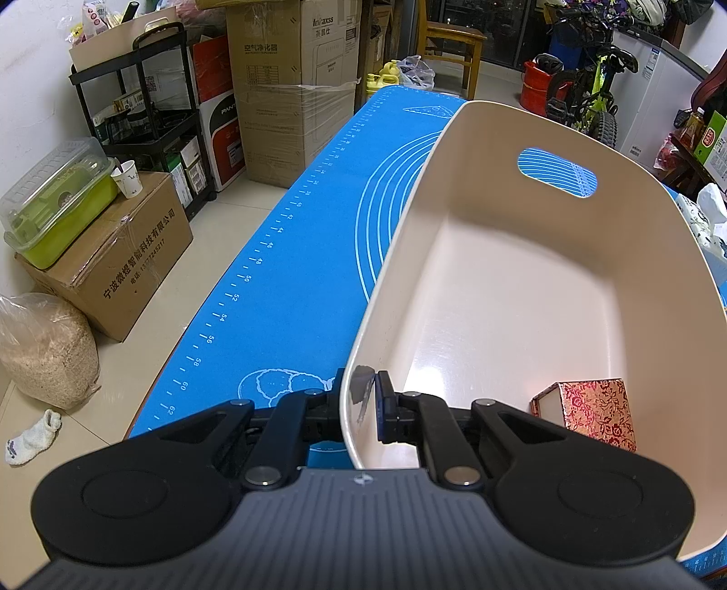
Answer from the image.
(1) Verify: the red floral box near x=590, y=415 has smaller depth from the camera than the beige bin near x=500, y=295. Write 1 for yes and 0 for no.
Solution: 1
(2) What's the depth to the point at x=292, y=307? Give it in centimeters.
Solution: 24.0
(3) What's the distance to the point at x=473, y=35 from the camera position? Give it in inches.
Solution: 51.9
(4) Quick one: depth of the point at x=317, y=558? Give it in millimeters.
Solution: 37
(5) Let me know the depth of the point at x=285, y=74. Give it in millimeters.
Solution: 727
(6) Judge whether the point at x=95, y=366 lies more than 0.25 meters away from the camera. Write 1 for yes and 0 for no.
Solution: 1
